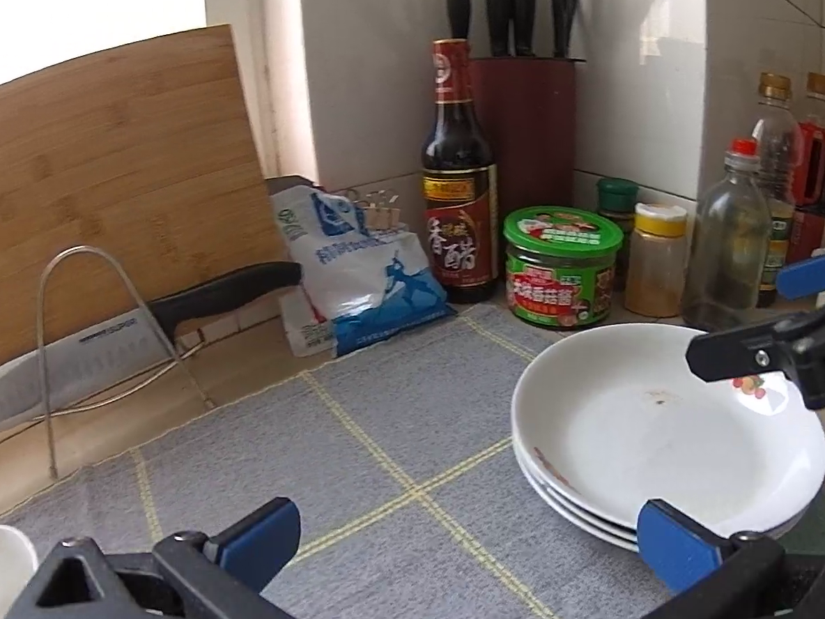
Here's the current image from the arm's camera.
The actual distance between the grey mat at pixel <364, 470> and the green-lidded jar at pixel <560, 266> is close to 22.5 cm.
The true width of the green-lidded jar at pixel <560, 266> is 9.5 cm.
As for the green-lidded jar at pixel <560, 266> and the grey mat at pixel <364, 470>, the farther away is the green-lidded jar.
